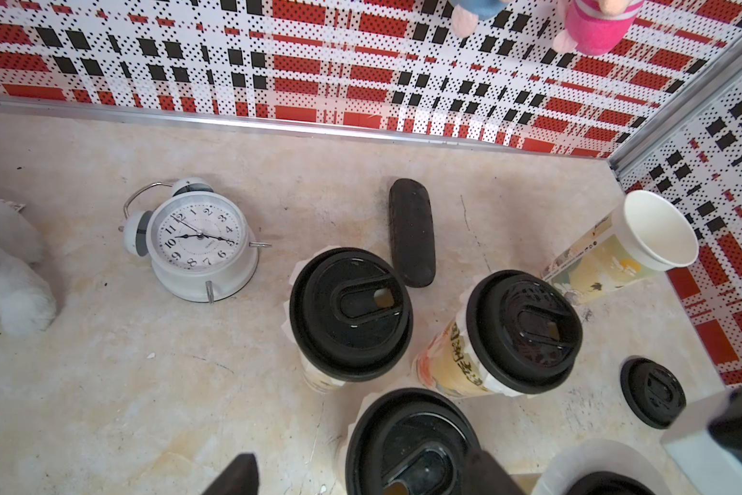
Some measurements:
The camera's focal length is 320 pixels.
1. whats the distance gripper tips -> the white alarm clock near (194, 235)
I need it in m. Round it. Answer in a sentence.
The straight-line distance between the gripper tips and the white alarm clock near (194, 235) is 0.34 meters.
2. From the fingertips, how far forward (along the gripper axis) is the black round plastic lid near (351, 317) (m)? Round it. Answer in a sentence.
Counting only the direction the gripper points, the black round plastic lid near (351, 317) is ahead of the jaw tips by 0.12 meters.
3. With a tolerance of 0.04 meters, is the gripper pointed at the black round plastic lid near (351, 317)? (yes/no)
yes
